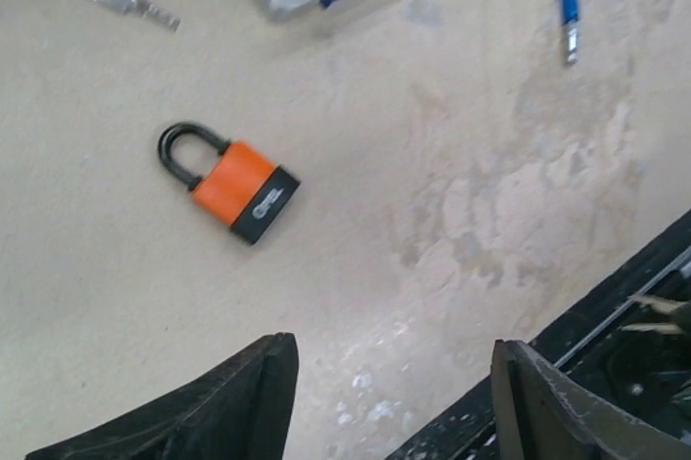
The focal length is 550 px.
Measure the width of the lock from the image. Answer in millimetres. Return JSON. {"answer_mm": 41}
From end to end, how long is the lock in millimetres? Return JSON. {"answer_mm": 72}
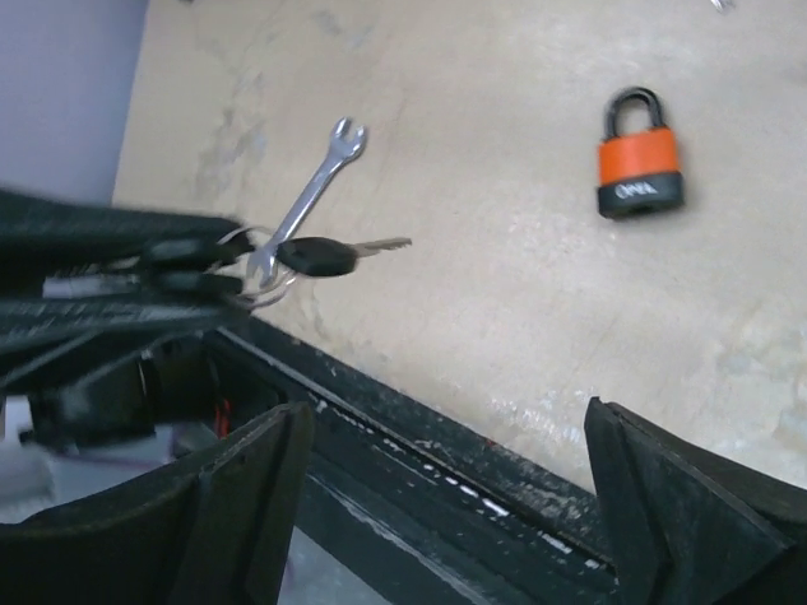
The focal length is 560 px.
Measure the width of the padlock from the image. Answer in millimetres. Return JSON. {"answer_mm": 40}
